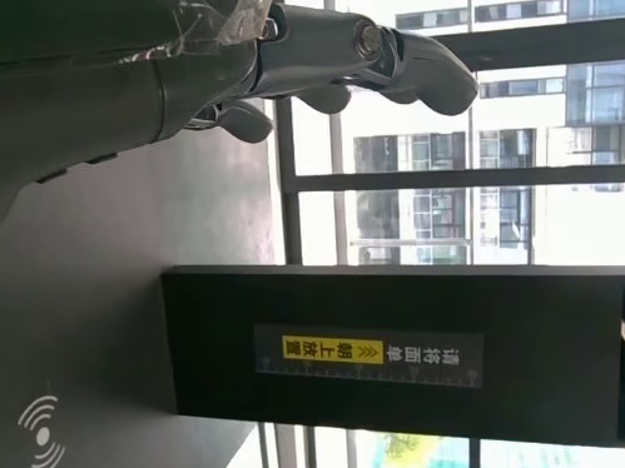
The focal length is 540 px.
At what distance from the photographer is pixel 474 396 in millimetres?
426

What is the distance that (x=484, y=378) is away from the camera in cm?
42.2

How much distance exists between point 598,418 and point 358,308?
7.97 inches

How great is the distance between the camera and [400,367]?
441 mm

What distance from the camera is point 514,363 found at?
0.414 m

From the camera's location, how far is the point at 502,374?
1.370 ft

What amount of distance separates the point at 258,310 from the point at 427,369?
151 mm

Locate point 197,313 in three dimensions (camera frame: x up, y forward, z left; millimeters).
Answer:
(-72, 488, 104)

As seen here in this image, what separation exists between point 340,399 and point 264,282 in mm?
120

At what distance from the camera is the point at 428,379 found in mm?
435

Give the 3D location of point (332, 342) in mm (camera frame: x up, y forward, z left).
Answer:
(-92, 454, -17)

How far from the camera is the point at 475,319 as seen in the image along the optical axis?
0.418 meters

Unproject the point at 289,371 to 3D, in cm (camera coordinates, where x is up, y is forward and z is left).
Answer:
(-12.0, 46.9, 1.9)

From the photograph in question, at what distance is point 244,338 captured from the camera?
47.7cm

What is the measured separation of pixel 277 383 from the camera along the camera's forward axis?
1.555ft
